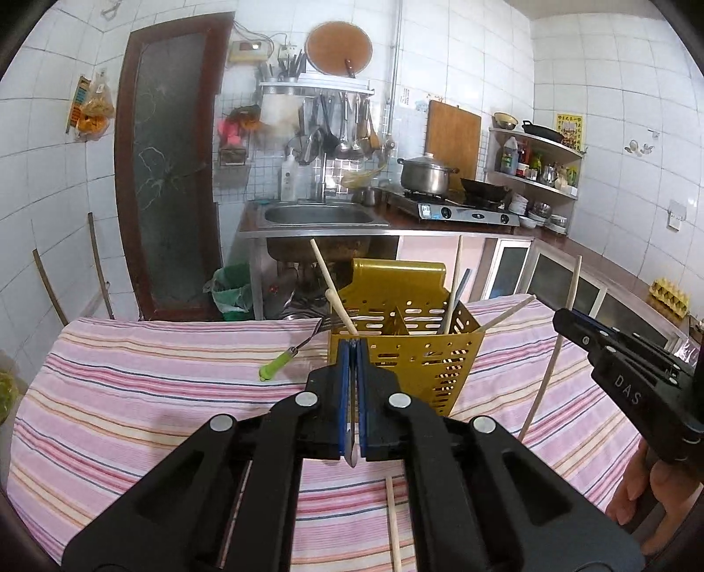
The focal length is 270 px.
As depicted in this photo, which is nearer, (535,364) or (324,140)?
(535,364)

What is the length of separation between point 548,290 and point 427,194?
919 millimetres

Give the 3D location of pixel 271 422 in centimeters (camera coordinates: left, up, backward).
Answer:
(2.3, -4.0, -6.6)

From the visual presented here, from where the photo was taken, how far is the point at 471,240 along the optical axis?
4.144 ft

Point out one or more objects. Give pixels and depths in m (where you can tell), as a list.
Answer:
- green-handled fork [291,352]: 0.318 m
- metal spoon [351,456]
- loose chopstick [393,519]
- yellow perforated utensil holder [407,352]: 0.240 m
- dark door [167,176]: 1.153 m
- pink striped cloth [132,396]: 0.238 m

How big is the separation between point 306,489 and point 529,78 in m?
2.73

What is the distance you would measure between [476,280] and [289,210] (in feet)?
3.46

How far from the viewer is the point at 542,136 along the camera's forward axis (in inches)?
50.88

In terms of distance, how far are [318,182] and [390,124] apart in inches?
21.13

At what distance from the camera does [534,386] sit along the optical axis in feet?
1.07

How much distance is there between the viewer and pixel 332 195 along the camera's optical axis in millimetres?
1404

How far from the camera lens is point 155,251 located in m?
1.31

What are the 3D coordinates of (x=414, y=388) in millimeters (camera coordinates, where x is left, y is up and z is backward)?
(-65, -113, -263)

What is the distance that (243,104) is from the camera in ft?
3.59

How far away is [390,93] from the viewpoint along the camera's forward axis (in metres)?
1.28

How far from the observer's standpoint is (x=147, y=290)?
137.9 centimetres

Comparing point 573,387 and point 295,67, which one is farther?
point 295,67

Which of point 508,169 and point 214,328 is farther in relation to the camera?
point 508,169
